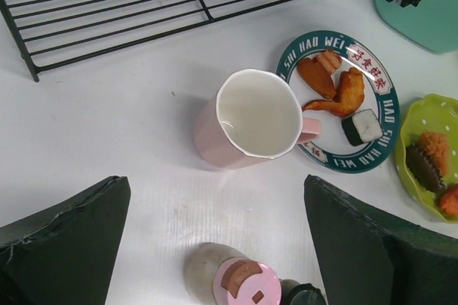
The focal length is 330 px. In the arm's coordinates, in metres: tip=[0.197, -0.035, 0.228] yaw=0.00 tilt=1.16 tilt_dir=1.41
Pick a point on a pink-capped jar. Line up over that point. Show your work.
Pink-capped jar: at (233, 283)
Where the gripper would land: (150, 208)
Gap right in the image ≈ 0.052 m
Gap up in the image ≈ -0.062 m
Image right, in the arm's axes = (cos(yaw), sin(yaw)) = (cos(0.00), sin(0.00)) = (1.000, 0.000)
Image up, in the arm's axes = (-sin(yaw), cos(yaw)) = (0.000, 1.000)
Move = gap right · image right + gap up · image up = 0.052 · (1.000, 0.000) + (-0.062) · (0.000, 1.000) = (0.052, -0.062) m
Target = tip + move = (0.197, -0.035) + (0.052, -0.062) = (0.249, -0.097) m
Distance to move = √(0.052² + (-0.062)²) = 0.081 m
Lined up before moving (within 0.02 m)? 0.081 ≥ 0.02, so no
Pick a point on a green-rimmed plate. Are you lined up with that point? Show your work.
Green-rimmed plate: at (346, 158)
Where the gripper would land: (150, 208)
Gap right in the image ≈ 0.249 m
Gap up in the image ≈ 0.067 m
Image right, in the arm's axes = (cos(yaw), sin(yaw)) = (cos(0.00), sin(0.00)) = (1.000, 0.000)
Image up, in the arm's axes = (-sin(yaw), cos(yaw)) = (0.000, 1.000)
Move = gap right · image right + gap up · image up = 0.249 · (1.000, 0.000) + 0.067 · (0.000, 1.000) = (0.249, 0.067) m
Target = tip + move = (0.197, -0.035) + (0.249, 0.067) = (0.446, 0.032) m
Distance to move = √(0.249² + 0.067²) = 0.258 m
Lined up (within 0.02 m)? 0.258 ≥ 0.02, so no
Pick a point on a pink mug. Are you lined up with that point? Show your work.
Pink mug: at (250, 126)
Where the gripper would land: (150, 208)
Gap right in the image ≈ 0.098 m
Gap up in the image ≈ 0.087 m
Image right, in the arm's axes = (cos(yaw), sin(yaw)) = (cos(0.00), sin(0.00)) = (1.000, 0.000)
Image up, in the arm's axes = (-sin(yaw), cos(yaw)) = (0.000, 1.000)
Move = gap right · image right + gap up · image up = 0.098 · (1.000, 0.000) + 0.087 · (0.000, 1.000) = (0.098, 0.087) m
Target = tip + move = (0.197, -0.035) + (0.098, 0.087) = (0.295, 0.052) m
Distance to move = √(0.098² + 0.087²) = 0.131 m
Lined up (within 0.02 m)? 0.131 ≥ 0.02, so no
